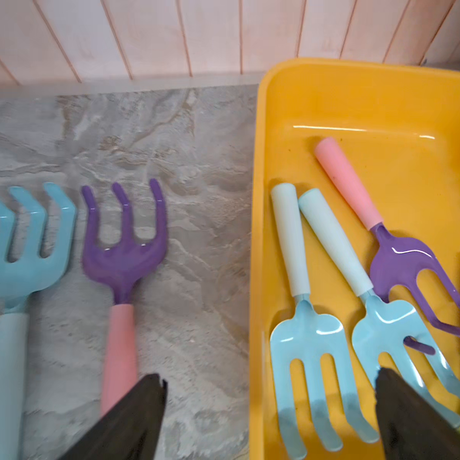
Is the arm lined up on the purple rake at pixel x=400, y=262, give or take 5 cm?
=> nope
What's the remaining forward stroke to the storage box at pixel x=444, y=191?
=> The approach depth from the fingertips to the storage box at pixel x=444, y=191 is about 20.2 cm.
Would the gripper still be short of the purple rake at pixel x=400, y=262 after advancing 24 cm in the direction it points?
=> nope
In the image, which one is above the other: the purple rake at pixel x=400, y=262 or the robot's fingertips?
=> In the image, the purple rake at pixel x=400, y=262 is above the robot's fingertips.
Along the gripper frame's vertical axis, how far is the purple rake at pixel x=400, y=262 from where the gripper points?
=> The TCP, moving up or down in the gripper's own frame to center on the purple rake at pixel x=400, y=262, needs to go 3.8 cm down.
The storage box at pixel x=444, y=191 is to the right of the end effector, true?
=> yep
